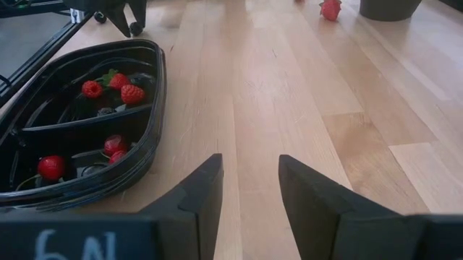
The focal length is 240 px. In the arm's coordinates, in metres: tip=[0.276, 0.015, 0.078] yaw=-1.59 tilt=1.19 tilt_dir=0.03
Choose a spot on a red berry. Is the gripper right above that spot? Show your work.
Red berry: pixel (132, 93)
Going straight down, the gripper lands at: (260, 244)
Gap right in the picture ≈ -0.139 m
Gap up in the picture ≈ 0.172 m
Picture right, in the arm's axes = (cos(yaw), sin(yaw)) = (cos(-1.59), sin(-1.59)) = (-0.019, -1.000)
Picture up, in the arm's axes = (-sin(yaw), cos(yaw)) = (1.000, -0.019)
Move = gap right × picture right + gap up × picture up = -0.139 × (-0.019, -1.000) + 0.172 × (1.000, -0.019) = (0.175, 0.136) m
Target = tip + move = (0.276, 0.015) + (0.175, 0.136) = (0.451, 0.151) m
Distance to move = √(0.175² + 0.136²) = 0.222 m
Lined up (within 0.02 m)? 0.222 ≥ 0.02, so no
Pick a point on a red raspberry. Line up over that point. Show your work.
Red raspberry: pixel (92, 89)
Going straight down, the gripper lands at: (260, 244)
Gap right in the picture ≈ -0.202 m
Gap up in the picture ≈ 0.191 m
Picture right, in the arm's axes = (cos(yaw), sin(yaw)) = (cos(-1.59), sin(-1.59)) = (-0.019, -1.000)
Picture up, in the arm's axes = (-sin(yaw), cos(yaw)) = (1.000, -0.019)
Move = gap right × picture right + gap up × picture up = -0.202 × (-0.019, -1.000) + 0.191 × (1.000, -0.019) = (0.195, 0.198) m
Target = tip + move = (0.276, 0.015) + (0.195, 0.198) = (0.471, 0.213) m
Distance to move = √(0.195² + 0.198²) = 0.278 m
Lined up before moving (within 0.02 m)? 0.278 ≥ 0.02, so no
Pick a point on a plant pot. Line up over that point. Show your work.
Plant pot: pixel (380, 10)
Going straight down, the gripper lands at: (260, 244)
Gap right in the picture ≈ 0.224 m
Gap up in the picture ≈ 0.341 m
Picture right, in the arm's axes = (cos(yaw), sin(yaw)) = (cos(-1.59), sin(-1.59)) = (-0.019, -1.000)
Picture up, in the arm's axes = (-sin(yaw), cos(yaw)) = (1.000, -0.019)
Move = gap right × picture right + gap up × picture up = 0.224 × (-0.019, -1.000) + 0.341 × (1.000, -0.019) = (0.337, -0.230) m
Target = tip + move = (0.276, 0.015) + (0.337, -0.230) = (0.613, -0.215) m
Distance to move = √(0.337² + (-0.230)²) = 0.408 m
Lined up before moving (within 0.02 m)? 0.408 ≥ 0.02, so no
